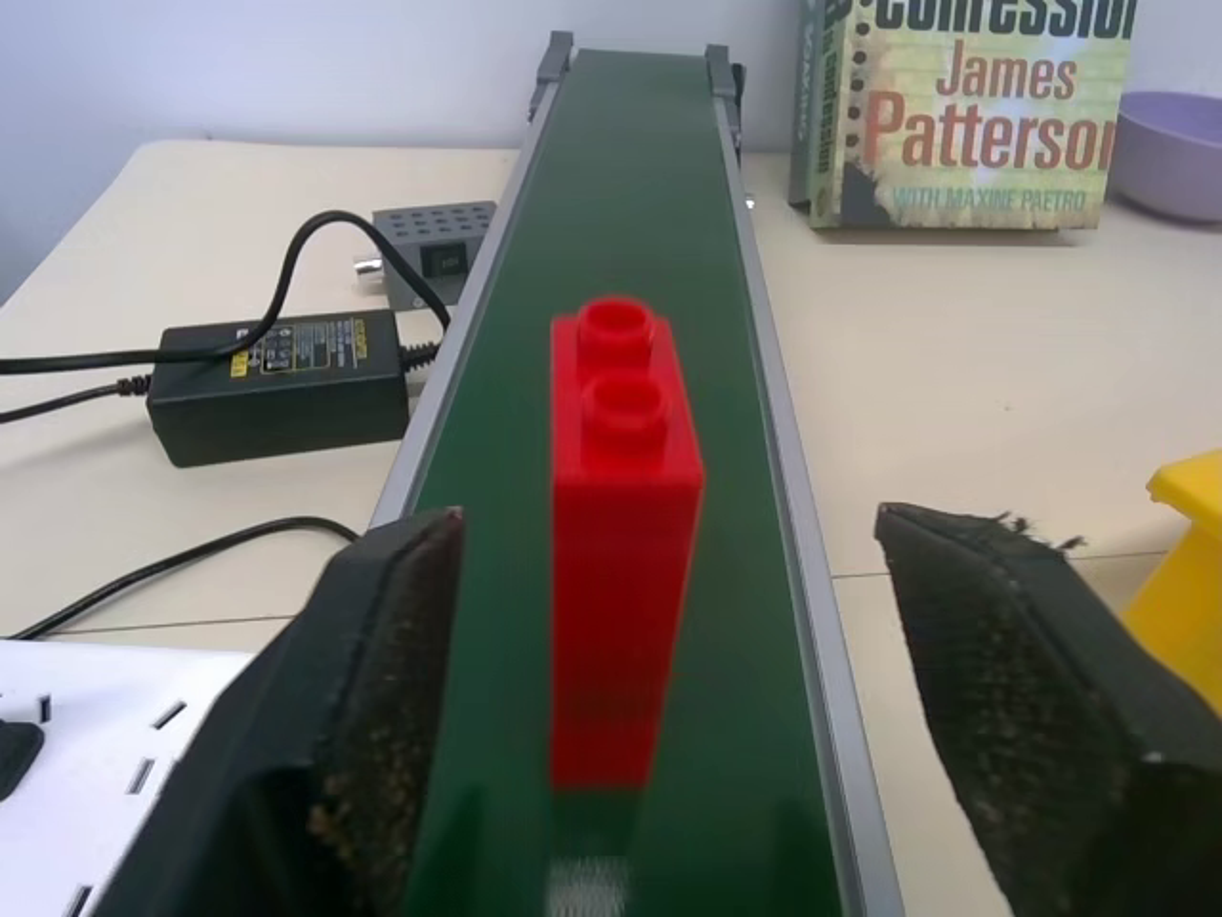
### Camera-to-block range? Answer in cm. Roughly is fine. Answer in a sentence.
I'd estimate 9cm.

